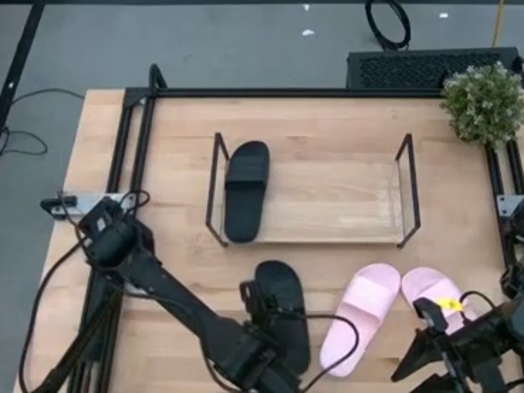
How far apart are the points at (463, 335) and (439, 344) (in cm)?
4.4
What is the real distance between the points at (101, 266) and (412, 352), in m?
0.472
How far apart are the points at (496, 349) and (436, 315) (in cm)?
10.3
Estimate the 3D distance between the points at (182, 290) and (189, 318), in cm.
4.1
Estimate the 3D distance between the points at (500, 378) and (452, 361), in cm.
7.4
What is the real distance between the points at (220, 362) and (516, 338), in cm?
39.4
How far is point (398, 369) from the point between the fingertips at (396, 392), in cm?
2.9
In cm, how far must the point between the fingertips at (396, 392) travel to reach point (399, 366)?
3.2
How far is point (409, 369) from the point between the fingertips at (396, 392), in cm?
3.7
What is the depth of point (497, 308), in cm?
64.3
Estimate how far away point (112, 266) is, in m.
0.684
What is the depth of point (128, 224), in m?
0.703
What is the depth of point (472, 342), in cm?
59.2
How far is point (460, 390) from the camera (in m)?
0.613
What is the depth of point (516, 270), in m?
0.665
